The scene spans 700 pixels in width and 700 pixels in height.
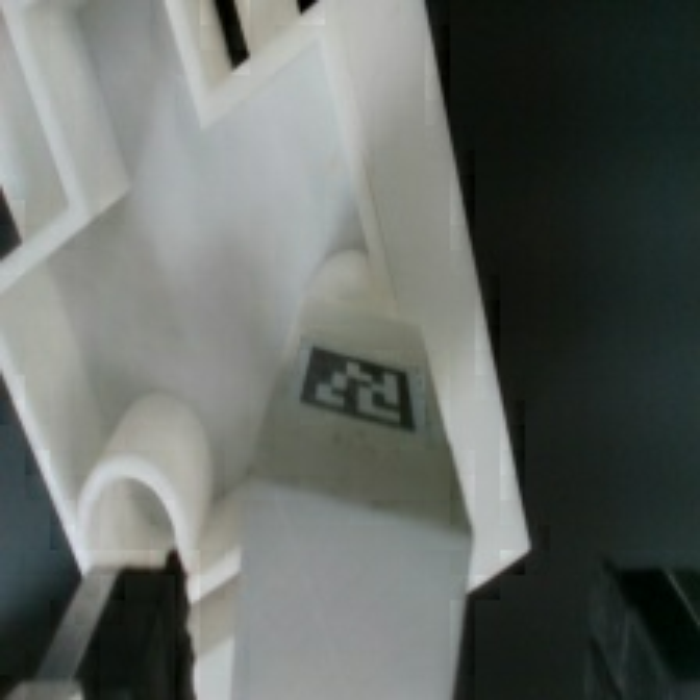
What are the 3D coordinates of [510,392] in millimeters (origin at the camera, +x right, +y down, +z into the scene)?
(53, 9, 168)

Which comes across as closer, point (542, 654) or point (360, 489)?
point (360, 489)

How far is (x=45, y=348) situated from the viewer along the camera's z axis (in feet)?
0.494

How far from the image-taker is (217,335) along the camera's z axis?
16.1cm

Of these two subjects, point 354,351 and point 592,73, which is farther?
point 592,73

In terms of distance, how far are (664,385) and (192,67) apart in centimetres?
15.9

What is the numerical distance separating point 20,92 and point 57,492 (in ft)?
0.211

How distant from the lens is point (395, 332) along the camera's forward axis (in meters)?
0.123

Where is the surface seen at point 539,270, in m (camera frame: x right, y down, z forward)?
(0.059, -0.013, 0.160)

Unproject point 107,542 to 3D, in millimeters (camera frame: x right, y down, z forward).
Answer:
(-77, 35, 154)

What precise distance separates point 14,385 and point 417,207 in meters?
0.115

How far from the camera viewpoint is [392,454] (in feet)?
0.261

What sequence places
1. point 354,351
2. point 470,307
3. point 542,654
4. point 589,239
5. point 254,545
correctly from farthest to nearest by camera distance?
point 542,654
point 589,239
point 470,307
point 354,351
point 254,545

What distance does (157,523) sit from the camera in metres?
0.173

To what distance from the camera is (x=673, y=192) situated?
156 millimetres

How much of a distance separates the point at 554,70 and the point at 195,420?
0.425ft

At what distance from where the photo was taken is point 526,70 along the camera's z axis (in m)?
0.148

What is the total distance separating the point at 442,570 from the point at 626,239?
12.2cm

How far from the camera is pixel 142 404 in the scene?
0.161 m

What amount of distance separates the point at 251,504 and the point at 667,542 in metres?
0.172

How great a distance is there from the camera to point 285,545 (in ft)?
0.226

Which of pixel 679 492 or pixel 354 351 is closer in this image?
pixel 354 351

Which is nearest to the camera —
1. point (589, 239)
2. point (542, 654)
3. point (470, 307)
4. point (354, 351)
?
point (354, 351)
